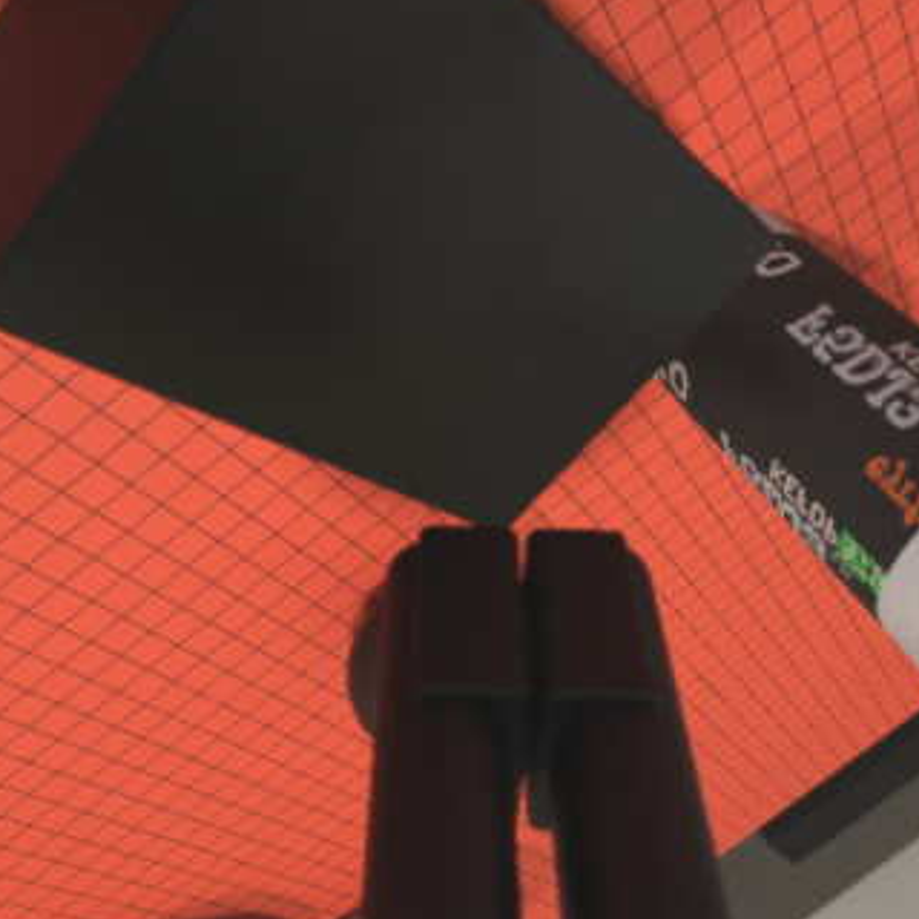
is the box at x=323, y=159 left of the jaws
yes
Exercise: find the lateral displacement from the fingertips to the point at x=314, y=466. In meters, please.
left 0.037
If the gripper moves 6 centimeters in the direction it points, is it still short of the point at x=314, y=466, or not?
yes
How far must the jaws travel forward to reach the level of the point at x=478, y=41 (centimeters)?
3.1
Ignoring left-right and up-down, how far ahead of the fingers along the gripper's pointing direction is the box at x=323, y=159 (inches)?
1.0
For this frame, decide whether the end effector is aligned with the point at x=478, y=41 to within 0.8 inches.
no
